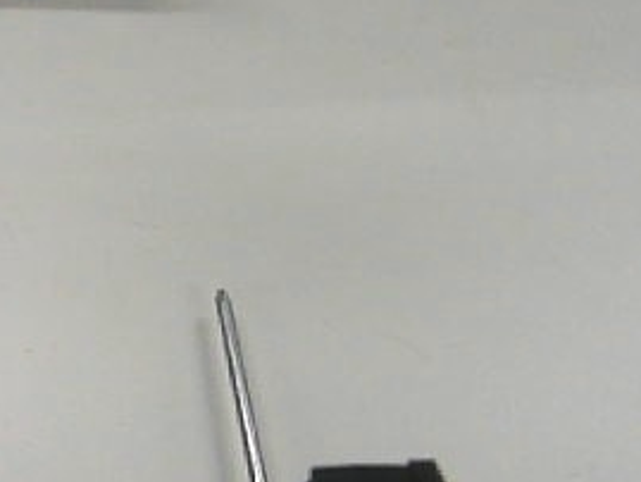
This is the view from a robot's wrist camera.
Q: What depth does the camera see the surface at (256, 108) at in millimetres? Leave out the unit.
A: 506
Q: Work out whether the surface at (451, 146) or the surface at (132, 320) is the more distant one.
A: surface at (451, 146)
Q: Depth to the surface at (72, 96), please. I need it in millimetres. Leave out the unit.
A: 494
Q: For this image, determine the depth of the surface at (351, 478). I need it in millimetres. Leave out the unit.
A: 101
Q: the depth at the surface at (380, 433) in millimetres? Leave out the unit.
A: 419
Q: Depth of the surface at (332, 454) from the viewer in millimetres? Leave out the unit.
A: 410
